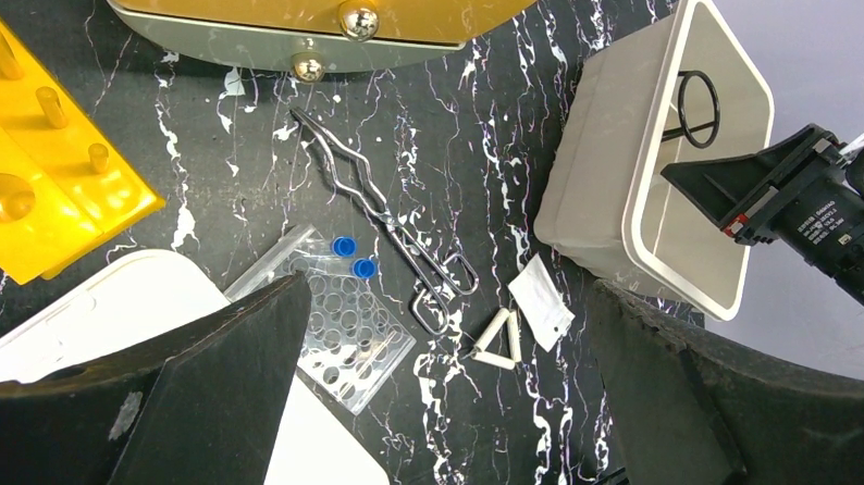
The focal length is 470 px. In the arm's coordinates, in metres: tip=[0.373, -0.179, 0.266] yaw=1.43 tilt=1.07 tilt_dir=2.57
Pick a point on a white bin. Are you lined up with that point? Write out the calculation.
White bin: pixel (618, 221)
Going straight down, the gripper lands at: (246, 264)
Offset right in the picture ≈ 0.272 m
Offset up in the picture ≈ 0.036 m
Picture right, in the arm's axes = (cos(yaw), sin(yaw)) = (cos(1.43), sin(1.43)) = (0.140, 0.990)
Picture up, in the arm's axes = (-sin(yaw), cos(yaw)) = (-0.990, 0.140)
Move = offset right × picture right + offset up × picture up = 0.272 × (0.140, 0.990) + 0.036 × (-0.990, 0.140) = (0.002, 0.274) m
New position = tip + move = (0.373, -0.179) + (0.002, 0.274) = (0.375, 0.095) m
Length of the move = √(0.002² + 0.274²) = 0.274 m
Lined up (within 0.02 m)? 0.274 ≥ 0.02, so no
